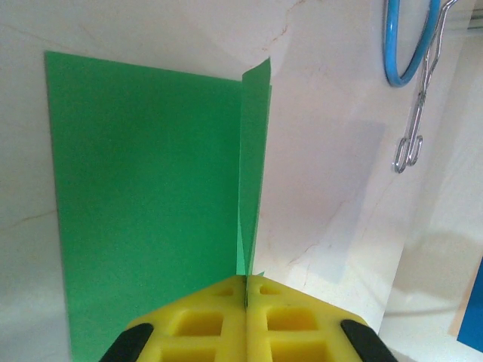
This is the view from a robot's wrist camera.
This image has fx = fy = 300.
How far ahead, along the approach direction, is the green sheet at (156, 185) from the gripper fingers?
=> 1.2 inches
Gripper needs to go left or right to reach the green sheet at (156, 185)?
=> left
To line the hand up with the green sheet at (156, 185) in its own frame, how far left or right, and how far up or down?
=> 1.3 inches to the left and 0.9 inches up
